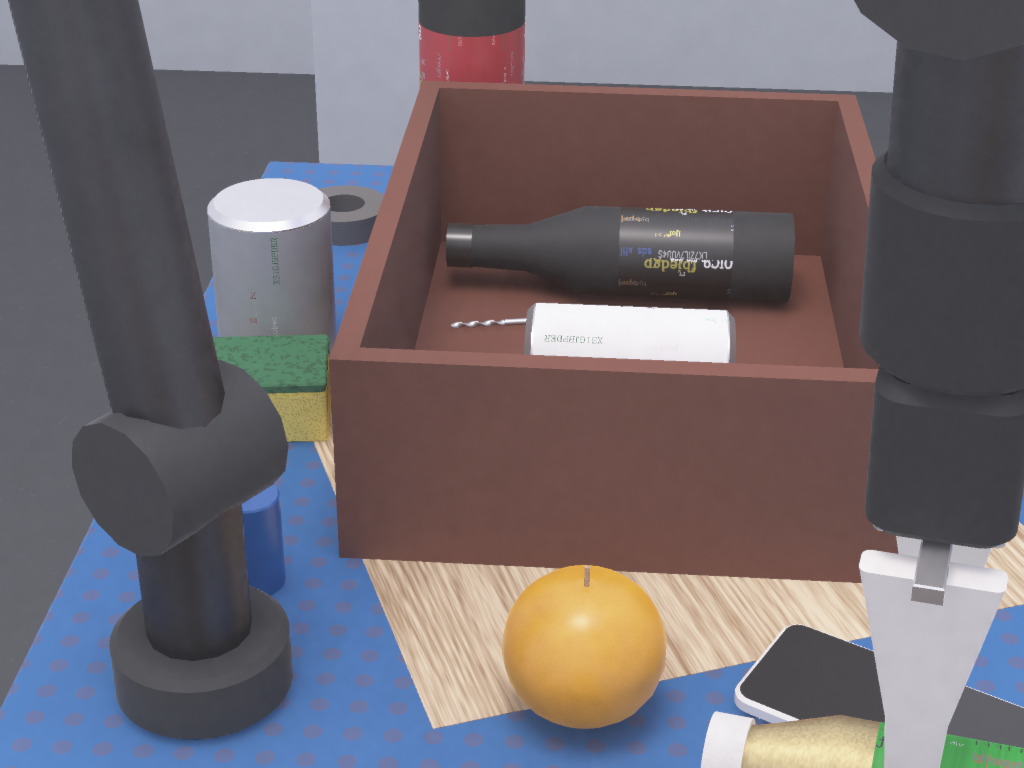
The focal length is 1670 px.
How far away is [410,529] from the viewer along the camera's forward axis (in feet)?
2.85

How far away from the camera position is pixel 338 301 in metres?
1.14

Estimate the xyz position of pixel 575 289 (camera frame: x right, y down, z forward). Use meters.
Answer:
(0.043, -0.064, 1.125)

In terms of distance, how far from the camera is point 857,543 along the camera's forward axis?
85.3 centimetres

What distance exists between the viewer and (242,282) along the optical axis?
100.0 cm

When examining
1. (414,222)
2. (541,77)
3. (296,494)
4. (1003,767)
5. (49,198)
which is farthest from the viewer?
(541,77)

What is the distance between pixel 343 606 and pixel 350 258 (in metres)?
0.41

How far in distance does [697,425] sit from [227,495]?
0.24 metres

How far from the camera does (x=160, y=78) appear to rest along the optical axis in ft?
13.98

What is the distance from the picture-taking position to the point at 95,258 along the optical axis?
666mm

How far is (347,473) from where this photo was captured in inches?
33.58

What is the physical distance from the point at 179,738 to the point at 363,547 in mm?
160

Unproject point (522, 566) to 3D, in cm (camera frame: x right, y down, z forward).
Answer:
(0.6, 9.6, 87.5)

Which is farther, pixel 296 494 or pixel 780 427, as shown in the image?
pixel 296 494

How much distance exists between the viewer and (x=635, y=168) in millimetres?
1173

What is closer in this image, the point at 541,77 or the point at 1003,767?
the point at 1003,767

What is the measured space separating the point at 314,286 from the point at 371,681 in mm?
301
